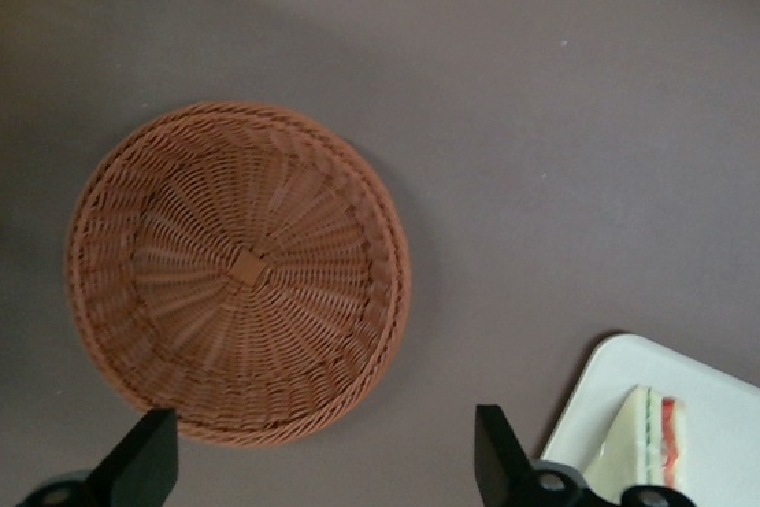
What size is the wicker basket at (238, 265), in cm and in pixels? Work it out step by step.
Physical size ≈ 28.8 cm
Edge pixels: (115, 150), (361, 396)
Apparent size = sqrt((361 - 115)^2 + (396 - 150)^2) = 348 px
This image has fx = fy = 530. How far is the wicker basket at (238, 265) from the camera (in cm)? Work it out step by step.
Distance = focal length * physical size / apparent size = 530 * 28.8 / 348 = 43.9 cm
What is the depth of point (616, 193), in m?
0.487
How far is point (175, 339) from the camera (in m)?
0.489
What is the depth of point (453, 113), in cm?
48.2
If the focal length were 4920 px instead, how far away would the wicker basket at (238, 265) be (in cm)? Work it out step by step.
Distance = focal length * physical size / apparent size = 4920 * 28.8 / 348 = 407.2 cm
